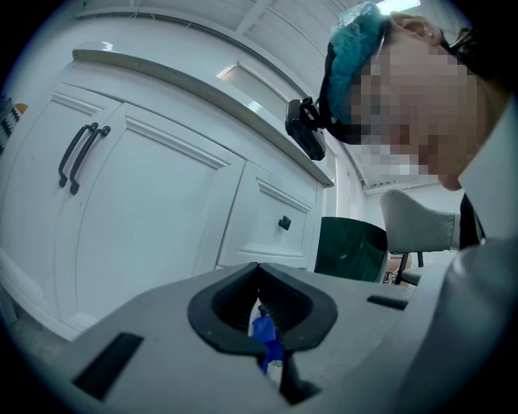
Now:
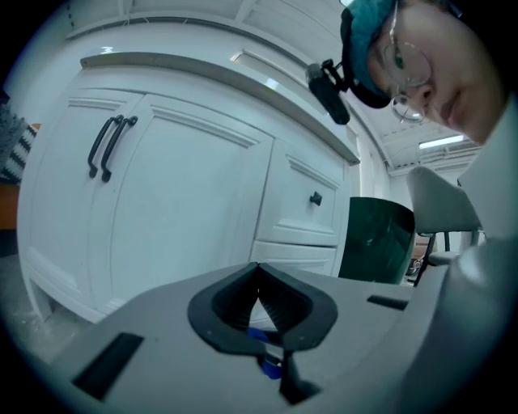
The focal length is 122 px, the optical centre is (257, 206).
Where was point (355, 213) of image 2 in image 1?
[328, 231]
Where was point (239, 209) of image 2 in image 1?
[202, 233]
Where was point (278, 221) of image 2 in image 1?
[242, 247]
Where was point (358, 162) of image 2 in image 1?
[332, 184]
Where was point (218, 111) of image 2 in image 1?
[192, 129]
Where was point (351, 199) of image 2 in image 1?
[323, 219]
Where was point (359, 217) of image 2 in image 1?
[333, 235]
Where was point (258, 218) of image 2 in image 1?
[222, 243]
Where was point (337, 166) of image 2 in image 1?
[309, 188]
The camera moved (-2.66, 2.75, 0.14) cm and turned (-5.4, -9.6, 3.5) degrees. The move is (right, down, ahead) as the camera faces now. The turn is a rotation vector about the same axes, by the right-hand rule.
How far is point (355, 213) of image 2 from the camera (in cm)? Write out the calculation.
Same point in image 1: (328, 231)
Lens distortion: too large to triangulate
Depth ≈ 58.4 cm
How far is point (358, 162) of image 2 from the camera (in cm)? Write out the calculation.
Same point in image 1: (332, 184)
Lens distortion: too large to triangulate
Depth ≈ 38.5 cm
